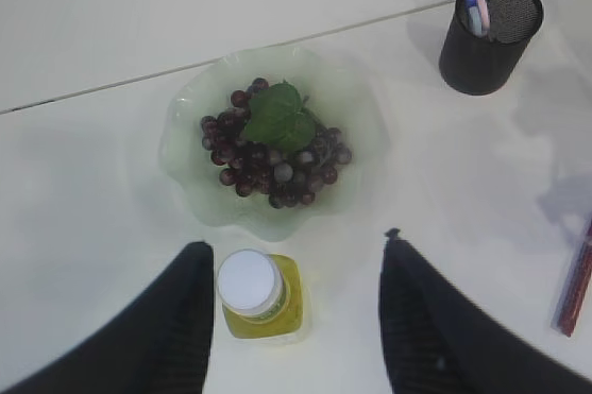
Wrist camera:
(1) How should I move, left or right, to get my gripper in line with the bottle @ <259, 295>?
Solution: Left.
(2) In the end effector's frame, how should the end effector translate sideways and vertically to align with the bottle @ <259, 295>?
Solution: 2.0 centimetres left and 13.5 centimetres down.
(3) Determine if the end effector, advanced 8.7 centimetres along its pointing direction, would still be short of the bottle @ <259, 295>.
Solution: Yes.
